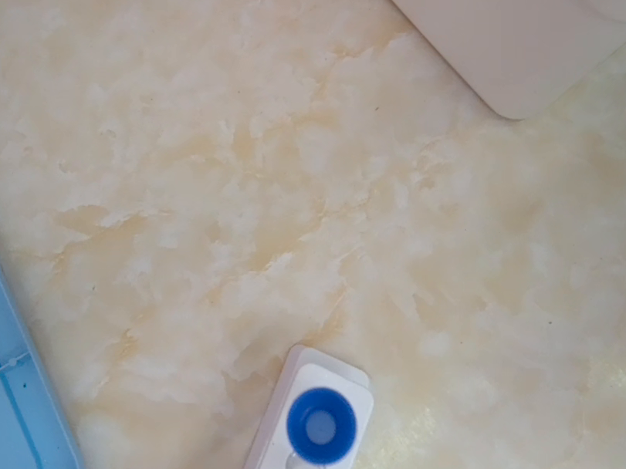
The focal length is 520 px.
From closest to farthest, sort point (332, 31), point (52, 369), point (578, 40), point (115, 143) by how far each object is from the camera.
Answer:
point (578, 40)
point (52, 369)
point (115, 143)
point (332, 31)

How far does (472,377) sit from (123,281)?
195 mm

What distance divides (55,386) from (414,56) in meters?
0.271

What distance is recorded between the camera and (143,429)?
0.260 m

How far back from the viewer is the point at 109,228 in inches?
11.24

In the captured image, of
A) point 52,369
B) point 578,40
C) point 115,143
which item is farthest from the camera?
point 115,143

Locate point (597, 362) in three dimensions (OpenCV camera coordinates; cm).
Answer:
(15.3, 6.6, 28.7)

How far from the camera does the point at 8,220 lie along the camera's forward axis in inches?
11.12

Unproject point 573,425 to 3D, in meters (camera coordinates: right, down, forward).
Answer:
(0.137, 0.096, 0.277)

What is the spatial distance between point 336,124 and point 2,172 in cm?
19.3

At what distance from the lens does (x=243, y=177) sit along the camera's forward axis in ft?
0.980

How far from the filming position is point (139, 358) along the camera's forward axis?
0.269 m

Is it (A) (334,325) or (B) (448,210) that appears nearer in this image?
(A) (334,325)

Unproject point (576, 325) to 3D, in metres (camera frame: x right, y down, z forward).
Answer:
(0.143, 0.048, 0.291)

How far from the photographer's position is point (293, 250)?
290 millimetres

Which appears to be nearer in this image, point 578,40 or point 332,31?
point 578,40

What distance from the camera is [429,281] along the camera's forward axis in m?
0.291

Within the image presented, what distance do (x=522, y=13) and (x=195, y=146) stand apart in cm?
17.7

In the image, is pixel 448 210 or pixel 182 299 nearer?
pixel 182 299

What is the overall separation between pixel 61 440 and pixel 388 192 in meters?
0.215

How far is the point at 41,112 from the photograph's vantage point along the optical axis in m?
0.300

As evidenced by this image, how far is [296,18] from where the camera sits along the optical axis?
1.073ft

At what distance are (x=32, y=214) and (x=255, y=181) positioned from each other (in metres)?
0.126
